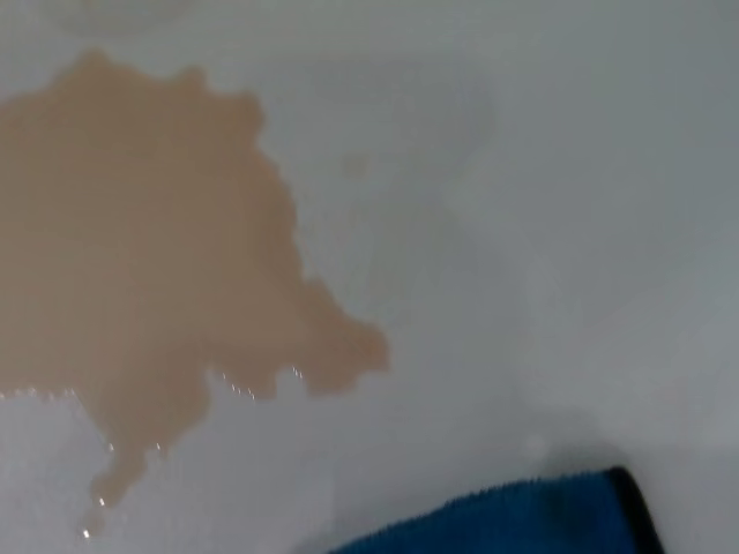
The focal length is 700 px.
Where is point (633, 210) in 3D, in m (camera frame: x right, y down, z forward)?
(0.104, -0.028, 0.286)

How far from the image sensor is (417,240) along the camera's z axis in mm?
279

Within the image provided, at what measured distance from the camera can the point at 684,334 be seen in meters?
0.274

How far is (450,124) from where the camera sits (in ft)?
0.964

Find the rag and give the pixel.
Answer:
(520, 521)

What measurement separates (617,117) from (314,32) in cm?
13.4

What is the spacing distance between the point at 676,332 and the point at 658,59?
0.122m

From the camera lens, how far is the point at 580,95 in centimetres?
30.0

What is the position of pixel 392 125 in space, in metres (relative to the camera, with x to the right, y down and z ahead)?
(0.006, -0.064, 0.293)

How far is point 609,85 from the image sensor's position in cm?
30.2

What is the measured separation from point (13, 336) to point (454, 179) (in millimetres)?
180

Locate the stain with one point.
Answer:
[140,266]

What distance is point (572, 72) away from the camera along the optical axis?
0.993 ft

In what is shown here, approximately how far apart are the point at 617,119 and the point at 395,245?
11.1 cm

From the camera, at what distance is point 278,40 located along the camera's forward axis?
0.986 feet

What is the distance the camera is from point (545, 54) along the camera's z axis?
304 millimetres
